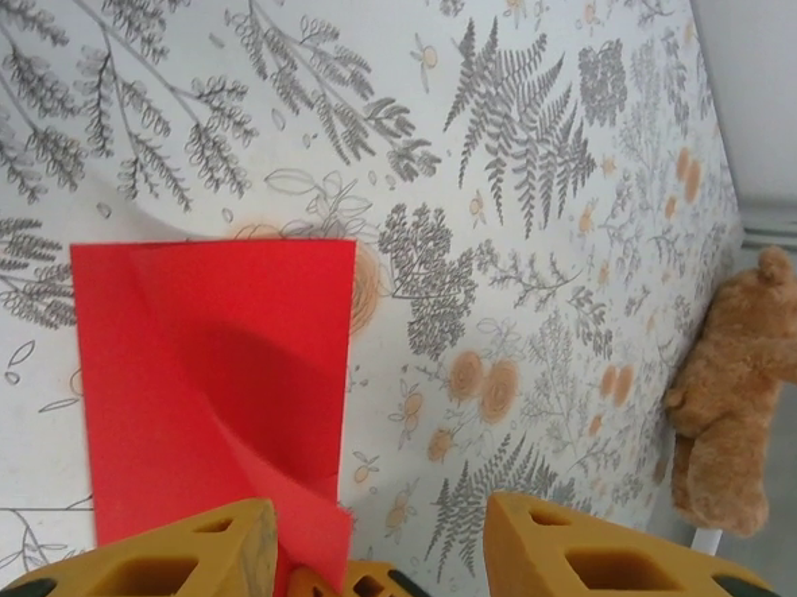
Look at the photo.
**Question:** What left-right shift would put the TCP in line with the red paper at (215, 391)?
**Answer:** 5.5 cm left.

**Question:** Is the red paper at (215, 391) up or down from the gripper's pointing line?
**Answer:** Down.

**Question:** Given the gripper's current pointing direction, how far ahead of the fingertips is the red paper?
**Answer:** Roughly 8.2 cm.

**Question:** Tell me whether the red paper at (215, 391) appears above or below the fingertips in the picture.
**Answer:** Above.

